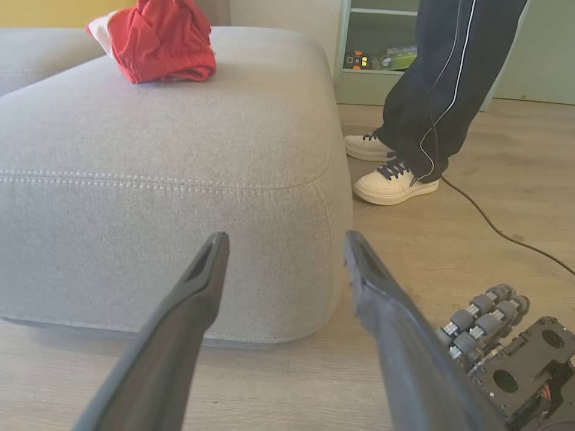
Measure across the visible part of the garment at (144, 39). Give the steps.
Real size ≈ 13.7 cm
Opposite edges: (98, 41), (208, 37)
Size in pixels = √((208 - 98)² + (41 - 37)²) = 110 px
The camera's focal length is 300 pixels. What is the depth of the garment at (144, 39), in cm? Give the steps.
Depth = focal length × real size / size in pixels = 300 × 13.7 / 110 = 37.4 cm
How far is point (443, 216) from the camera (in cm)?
82.6
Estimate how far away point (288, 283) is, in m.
0.33
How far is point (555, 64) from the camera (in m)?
1.60
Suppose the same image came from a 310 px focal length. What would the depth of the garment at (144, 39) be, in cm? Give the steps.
Depth = focal length × real size / size in pixels = 310 × 13.7 / 110 = 38.6 cm
